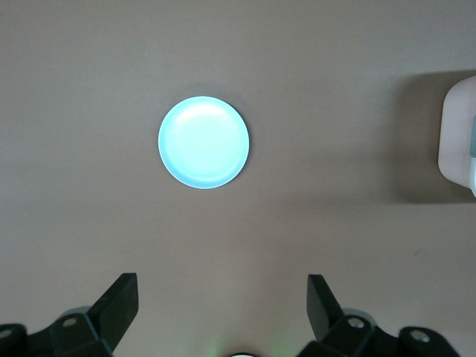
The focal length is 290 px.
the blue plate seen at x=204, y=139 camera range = 0.593 m
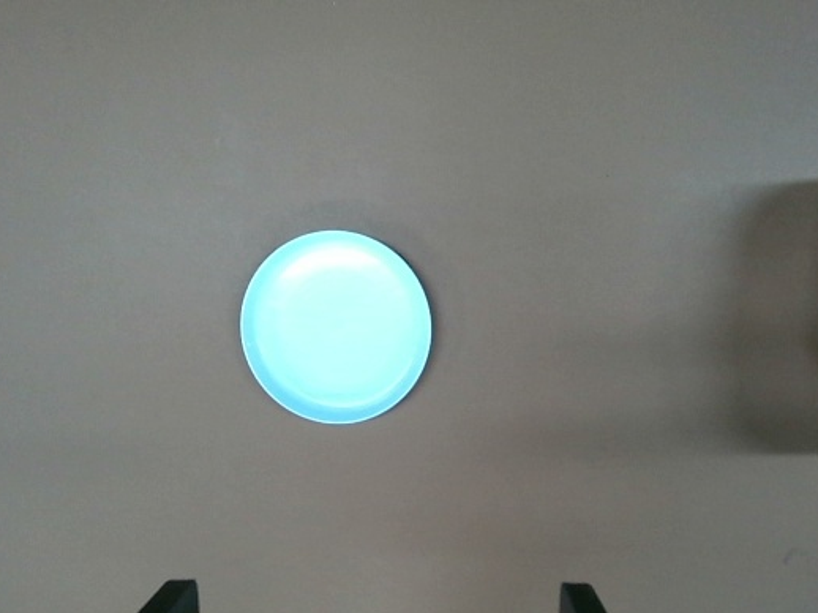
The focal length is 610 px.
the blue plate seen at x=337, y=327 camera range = 0.600 m
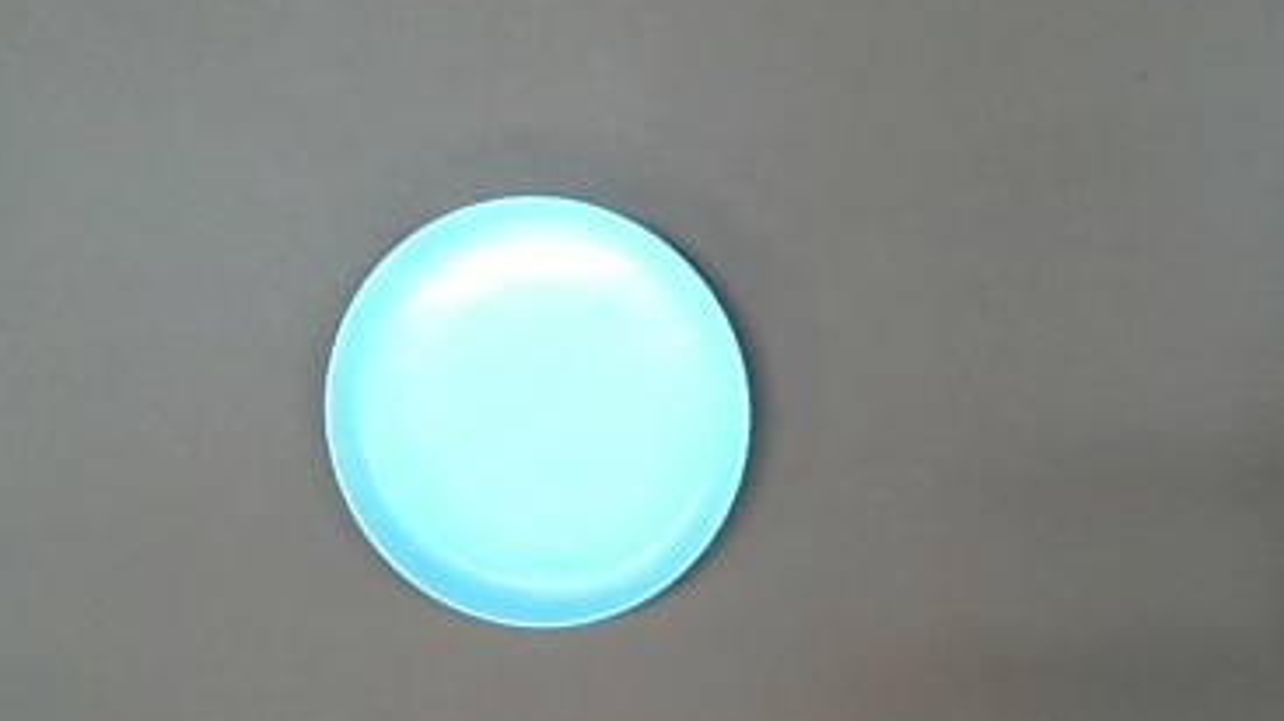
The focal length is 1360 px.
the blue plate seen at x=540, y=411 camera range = 0.597 m
